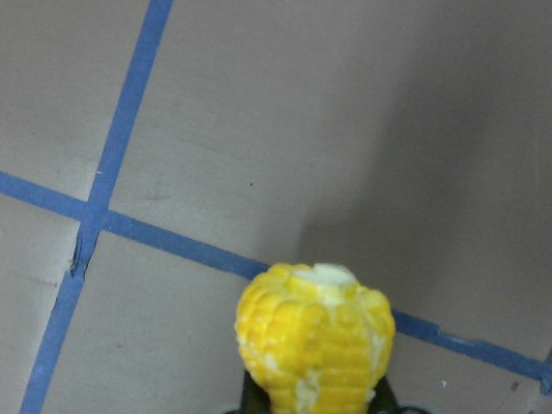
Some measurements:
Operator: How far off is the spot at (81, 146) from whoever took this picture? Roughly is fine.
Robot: 23 cm
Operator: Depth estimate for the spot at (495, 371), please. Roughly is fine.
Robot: 25 cm
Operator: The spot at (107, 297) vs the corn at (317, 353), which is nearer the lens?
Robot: The corn at (317, 353)
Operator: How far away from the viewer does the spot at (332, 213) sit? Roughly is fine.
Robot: 24 cm
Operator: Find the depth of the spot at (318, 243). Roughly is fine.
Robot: 24 cm
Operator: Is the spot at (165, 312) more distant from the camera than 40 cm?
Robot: No
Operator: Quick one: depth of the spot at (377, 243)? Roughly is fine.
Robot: 24 cm
